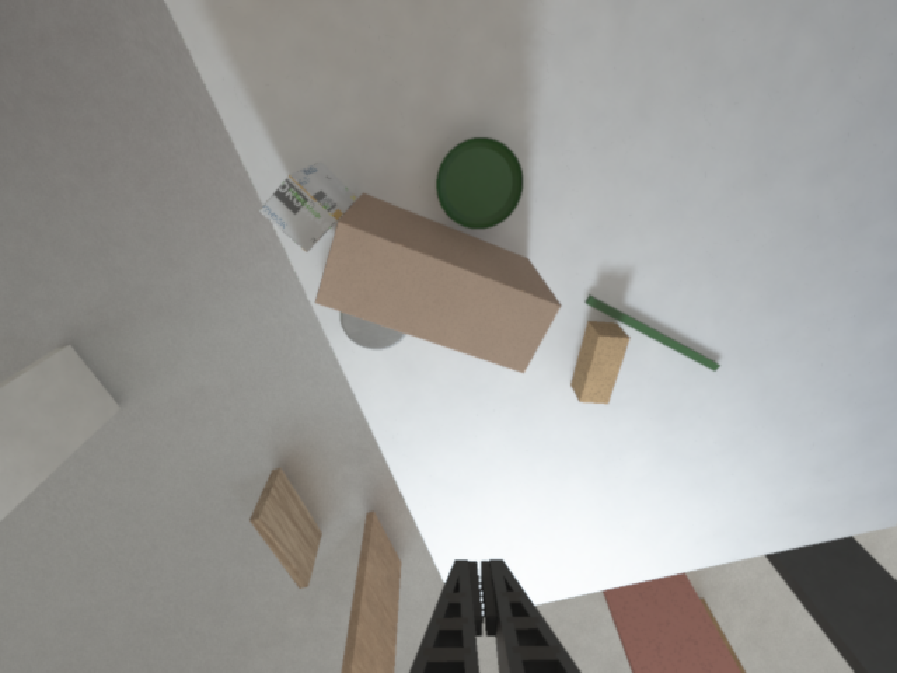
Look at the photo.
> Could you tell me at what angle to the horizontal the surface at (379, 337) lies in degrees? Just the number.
0
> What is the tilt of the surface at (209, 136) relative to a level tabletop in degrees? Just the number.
0
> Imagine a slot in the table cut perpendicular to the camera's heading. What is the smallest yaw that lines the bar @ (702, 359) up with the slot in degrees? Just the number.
28
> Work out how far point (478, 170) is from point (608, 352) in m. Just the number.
0.270
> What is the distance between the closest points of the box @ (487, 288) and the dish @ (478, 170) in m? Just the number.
0.009
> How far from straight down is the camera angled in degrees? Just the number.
27
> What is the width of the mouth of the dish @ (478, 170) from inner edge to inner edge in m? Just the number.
0.094
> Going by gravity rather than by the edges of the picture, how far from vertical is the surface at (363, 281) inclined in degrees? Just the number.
90
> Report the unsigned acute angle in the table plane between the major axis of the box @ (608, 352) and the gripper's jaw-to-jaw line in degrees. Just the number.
84
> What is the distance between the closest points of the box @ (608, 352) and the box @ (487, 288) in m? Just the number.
0.111
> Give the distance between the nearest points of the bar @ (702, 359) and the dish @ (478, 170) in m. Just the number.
0.151
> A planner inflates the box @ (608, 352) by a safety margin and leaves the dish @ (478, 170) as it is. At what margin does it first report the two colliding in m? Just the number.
0.179
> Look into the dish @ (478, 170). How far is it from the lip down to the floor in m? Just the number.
0.011
